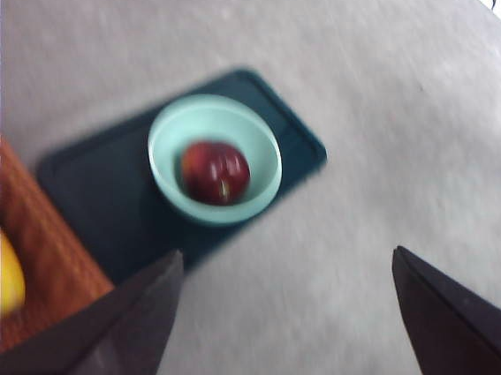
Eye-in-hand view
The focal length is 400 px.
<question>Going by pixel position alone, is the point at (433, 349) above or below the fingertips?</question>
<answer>below</answer>
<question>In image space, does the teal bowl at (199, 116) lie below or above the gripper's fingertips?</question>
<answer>above</answer>
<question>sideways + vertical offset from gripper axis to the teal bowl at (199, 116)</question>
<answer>left: 9.2 centimeters and down: 2.6 centimeters</answer>
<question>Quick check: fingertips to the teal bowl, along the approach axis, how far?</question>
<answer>29.1 centimeters</answer>
